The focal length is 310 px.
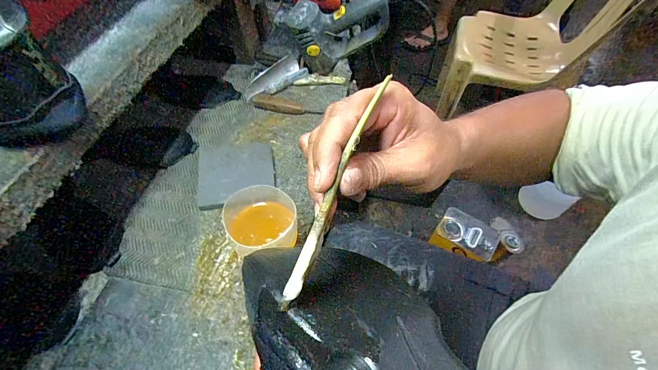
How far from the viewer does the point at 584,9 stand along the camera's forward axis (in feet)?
3.253

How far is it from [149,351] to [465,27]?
1.209 metres

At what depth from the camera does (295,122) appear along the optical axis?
1.969 feet

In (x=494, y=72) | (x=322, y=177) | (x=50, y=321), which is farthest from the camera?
(x=494, y=72)

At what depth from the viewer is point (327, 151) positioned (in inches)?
6.67

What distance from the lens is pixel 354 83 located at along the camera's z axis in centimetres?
73.1

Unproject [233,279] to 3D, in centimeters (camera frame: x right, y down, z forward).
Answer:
(-13.1, 12.9, 43.1)

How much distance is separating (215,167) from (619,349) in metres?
0.522

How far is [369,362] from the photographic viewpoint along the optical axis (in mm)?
167

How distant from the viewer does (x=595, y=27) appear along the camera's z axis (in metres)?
0.945

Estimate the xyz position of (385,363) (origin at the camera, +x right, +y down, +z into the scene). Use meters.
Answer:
(0.031, 0.097, 0.169)

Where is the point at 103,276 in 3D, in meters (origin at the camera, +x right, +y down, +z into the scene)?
(-0.315, 0.128, 0.444)

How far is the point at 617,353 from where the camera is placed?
21.1 cm

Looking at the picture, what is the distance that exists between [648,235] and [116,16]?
639mm

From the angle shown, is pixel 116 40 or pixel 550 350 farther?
pixel 116 40

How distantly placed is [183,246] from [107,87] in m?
0.226

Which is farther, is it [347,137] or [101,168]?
[101,168]

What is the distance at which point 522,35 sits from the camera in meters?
1.069

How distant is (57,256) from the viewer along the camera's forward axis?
1.423 feet

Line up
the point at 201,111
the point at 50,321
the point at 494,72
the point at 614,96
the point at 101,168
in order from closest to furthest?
the point at 614,96 → the point at 50,321 → the point at 101,168 → the point at 201,111 → the point at 494,72

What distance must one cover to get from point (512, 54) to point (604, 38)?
267 millimetres

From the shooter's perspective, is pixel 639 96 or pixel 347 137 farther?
pixel 639 96

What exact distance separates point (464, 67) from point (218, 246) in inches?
37.03
